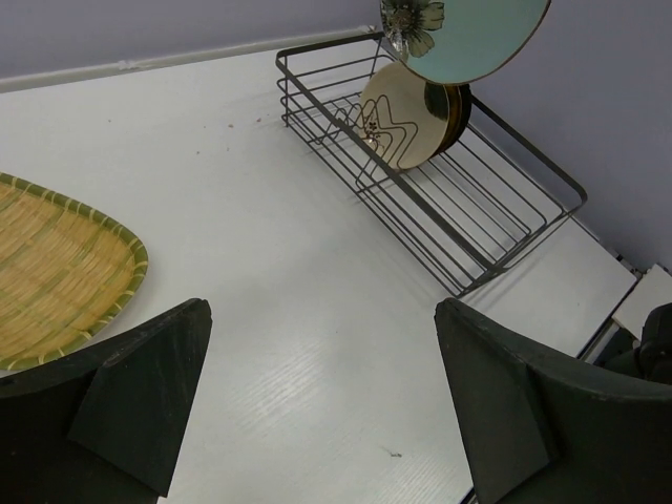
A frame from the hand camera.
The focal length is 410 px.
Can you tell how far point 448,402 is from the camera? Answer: 45.2 centimeters
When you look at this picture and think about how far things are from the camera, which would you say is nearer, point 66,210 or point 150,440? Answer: Point 150,440
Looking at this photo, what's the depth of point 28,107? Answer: 51.2 centimeters
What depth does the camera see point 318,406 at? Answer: 40.9 centimeters
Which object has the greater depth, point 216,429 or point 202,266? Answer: Point 202,266
